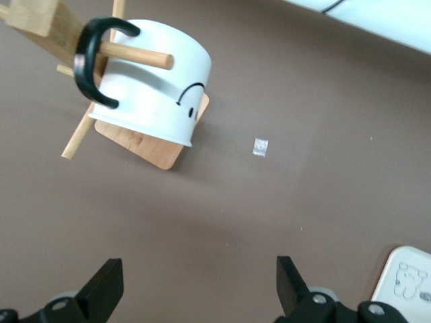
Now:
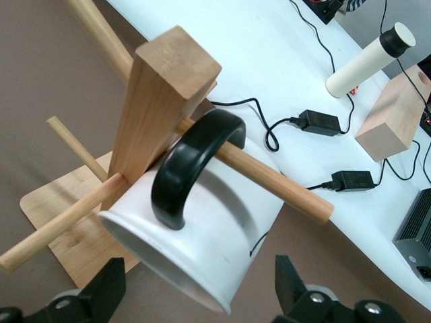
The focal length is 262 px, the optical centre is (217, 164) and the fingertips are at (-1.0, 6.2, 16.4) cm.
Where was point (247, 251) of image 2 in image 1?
[172, 102]
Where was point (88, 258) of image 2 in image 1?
[153, 146]
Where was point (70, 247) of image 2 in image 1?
[139, 144]
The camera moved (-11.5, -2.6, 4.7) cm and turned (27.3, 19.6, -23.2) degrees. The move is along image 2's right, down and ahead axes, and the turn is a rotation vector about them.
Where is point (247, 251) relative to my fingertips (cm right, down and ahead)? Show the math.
In image 1: (172, 102)
Lens distortion: small
Without the rotation = (172, 102) rotated by (-27.3, -19.6, 23.2) degrees = (78, 193)
Disparity in x = 78 - 247 = -169 px
Pixels from centre = 78 - 217 = -139 px
Depth = (focal length · move right - pixels from centre · move ahead) / disparity = (262 · (-11.5) - (-139) · 4.7) / (-169) = (-3013 - (-653.3)) / (-169) = -2359.7 / (-169) = 14.0 cm
Right of the camera = (x - centre x) · depth / focal length = (247 - 217) · 14.0 / 262 = 1.6 cm
Down from the camera = (y - centre y) · depth / focal length = (251 - 164) · 14.0 / 262 = 4.6 cm
Offset = (right, down, depth) - fingertips = (1.6, 4.6, 14.0) - (-1.0, 6.2, 16.4) = (2.6, -1.6, -2.4) cm
Between the fingers? maybe
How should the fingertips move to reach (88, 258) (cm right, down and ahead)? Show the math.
In image 1: (153, 146)
Lens distortion: small
Without the rotation = (153, 146) rotated by (-27.3, -19.6, 23.2) degrees = (25, 230)
Disparity in x = 25 - 88 = -63 px
Pixels from centre = 25 - 217 = -192 px
Depth = (focal length · move right - pixels from centre · move ahead) / disparity = (262 · (-11.5) - (-192) · 4.7) / (-63) = (-3013 - (-902.4)) / (-63) = -2110.6 / (-63) = 33.5 cm
Right of the camera ≈ -16.7 cm
Down from the camera ≈ 12.1 cm
Offset = (right, down, depth) - fingertips = (-16.7, 12.1, 33.5) - (-1.0, 6.2, 16.4) = (-15.7, 5.9, 17.1) cm
Between the fingers? no
